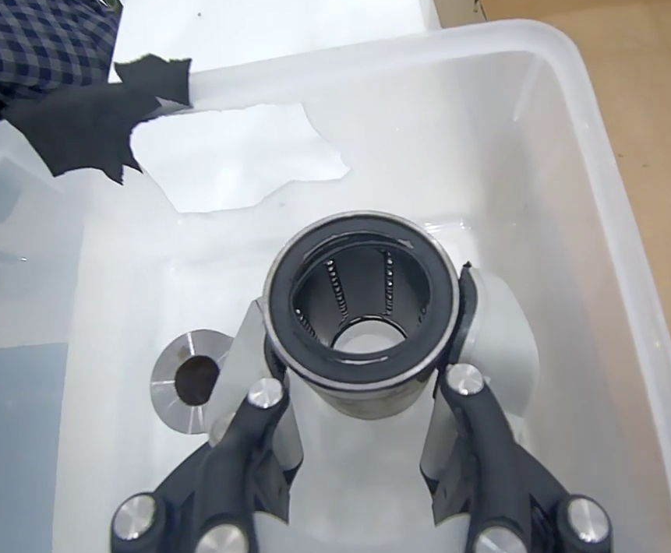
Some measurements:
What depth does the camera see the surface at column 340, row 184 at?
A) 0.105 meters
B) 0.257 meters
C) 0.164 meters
C)

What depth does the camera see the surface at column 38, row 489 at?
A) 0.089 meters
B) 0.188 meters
B)

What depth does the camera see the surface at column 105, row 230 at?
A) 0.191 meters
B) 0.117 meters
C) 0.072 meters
A)

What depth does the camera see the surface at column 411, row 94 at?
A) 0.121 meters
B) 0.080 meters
A)

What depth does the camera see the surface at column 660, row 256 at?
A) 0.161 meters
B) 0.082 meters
A)

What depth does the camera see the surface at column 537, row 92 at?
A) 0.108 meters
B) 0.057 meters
A)

